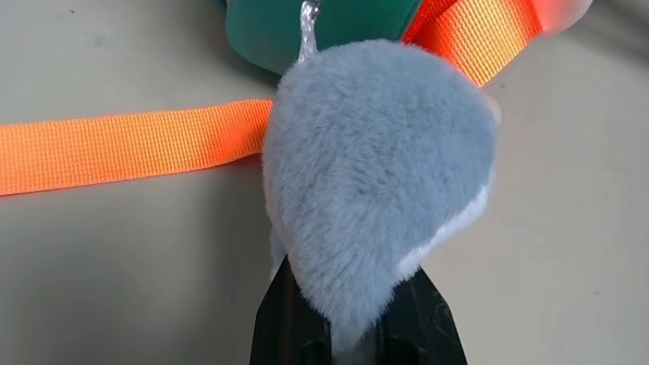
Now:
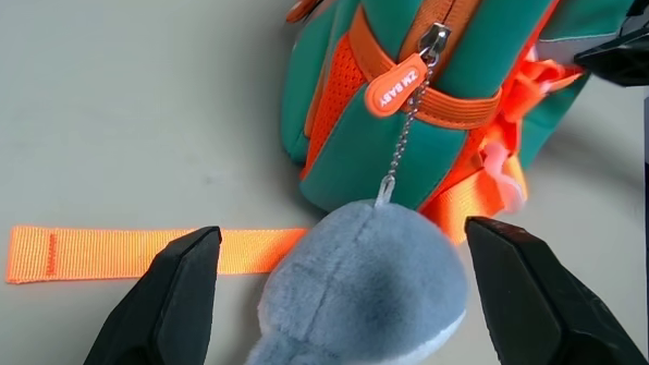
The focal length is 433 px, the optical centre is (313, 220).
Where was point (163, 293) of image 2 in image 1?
on the gripper
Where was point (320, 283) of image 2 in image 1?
moved
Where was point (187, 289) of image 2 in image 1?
on the gripper
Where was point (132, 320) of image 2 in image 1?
on the gripper
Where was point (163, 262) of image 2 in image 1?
on the gripper
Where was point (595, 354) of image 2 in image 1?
on the gripper
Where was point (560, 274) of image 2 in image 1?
on the gripper
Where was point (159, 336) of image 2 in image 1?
on the gripper
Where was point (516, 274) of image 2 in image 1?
on the gripper
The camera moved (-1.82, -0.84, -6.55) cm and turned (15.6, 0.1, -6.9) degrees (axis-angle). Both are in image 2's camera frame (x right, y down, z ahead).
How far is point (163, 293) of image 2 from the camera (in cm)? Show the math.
Match in image 1: it moves with the camera, so can't triangulate
Depth by eye ~ 8.7 cm
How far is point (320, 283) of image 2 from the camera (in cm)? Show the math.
Match in image 1: it moved, so can't triangulate
Depth by eye ~ 17.0 cm
